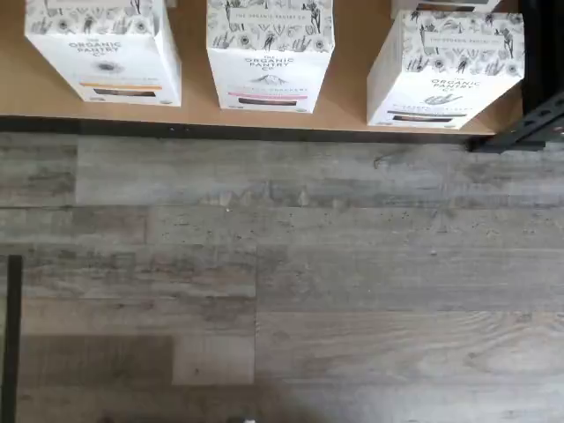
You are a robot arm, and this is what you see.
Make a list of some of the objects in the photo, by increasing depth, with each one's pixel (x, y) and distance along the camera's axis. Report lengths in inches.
white cracker box: [438, 70], 20.2 in
white cracker box: [263, 55], 20.2 in
white cracker box: [119, 51], 20.8 in

